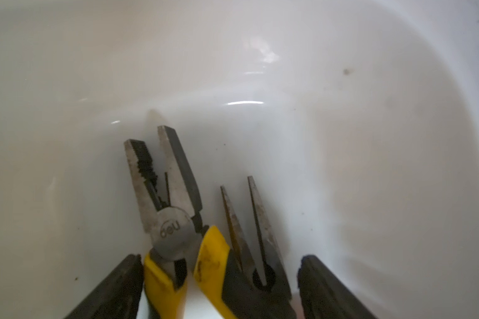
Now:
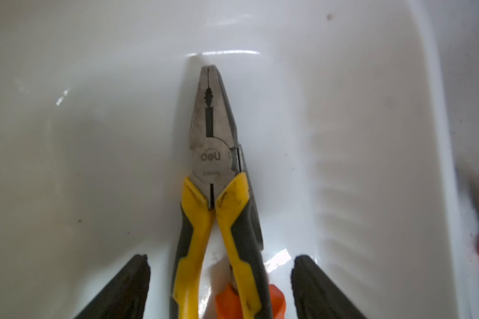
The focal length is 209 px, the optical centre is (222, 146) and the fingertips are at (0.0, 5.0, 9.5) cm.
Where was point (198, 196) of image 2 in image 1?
[161, 279]
